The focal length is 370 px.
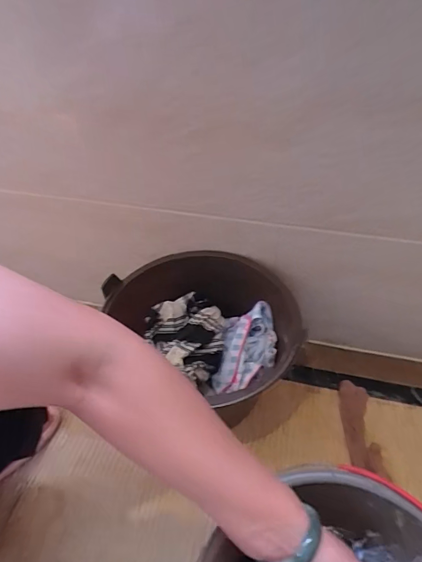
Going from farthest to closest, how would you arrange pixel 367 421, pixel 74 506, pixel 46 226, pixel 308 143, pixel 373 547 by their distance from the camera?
pixel 46 226
pixel 367 421
pixel 74 506
pixel 308 143
pixel 373 547

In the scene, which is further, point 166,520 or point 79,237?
point 79,237

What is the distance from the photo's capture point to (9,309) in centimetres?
22.5

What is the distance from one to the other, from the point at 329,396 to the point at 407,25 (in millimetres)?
487

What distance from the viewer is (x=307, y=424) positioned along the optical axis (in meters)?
0.567

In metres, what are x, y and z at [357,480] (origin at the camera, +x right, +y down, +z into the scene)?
(0.143, 0.195, 0.365)

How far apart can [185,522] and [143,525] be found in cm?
5.4

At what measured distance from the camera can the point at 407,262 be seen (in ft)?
1.729

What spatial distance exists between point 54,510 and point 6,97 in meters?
0.549

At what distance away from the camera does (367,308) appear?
23.95 inches

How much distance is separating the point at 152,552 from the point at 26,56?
60.9 centimetres

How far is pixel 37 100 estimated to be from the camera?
480mm

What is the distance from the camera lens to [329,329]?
25.93 inches

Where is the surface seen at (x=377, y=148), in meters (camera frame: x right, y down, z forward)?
(0.190, -0.152, 0.429)

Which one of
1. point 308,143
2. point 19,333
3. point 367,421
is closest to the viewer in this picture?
point 19,333

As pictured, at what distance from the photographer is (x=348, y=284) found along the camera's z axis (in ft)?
1.907

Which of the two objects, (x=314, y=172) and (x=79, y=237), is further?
(x=79, y=237)

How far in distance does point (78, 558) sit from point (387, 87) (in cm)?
63.5

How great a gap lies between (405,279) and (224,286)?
0.275 metres

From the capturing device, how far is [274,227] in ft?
1.750

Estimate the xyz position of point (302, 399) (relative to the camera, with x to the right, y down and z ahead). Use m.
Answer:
(0.145, 0.187, 0.591)

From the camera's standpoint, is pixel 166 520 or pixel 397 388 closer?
pixel 166 520

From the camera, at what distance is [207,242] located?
568mm
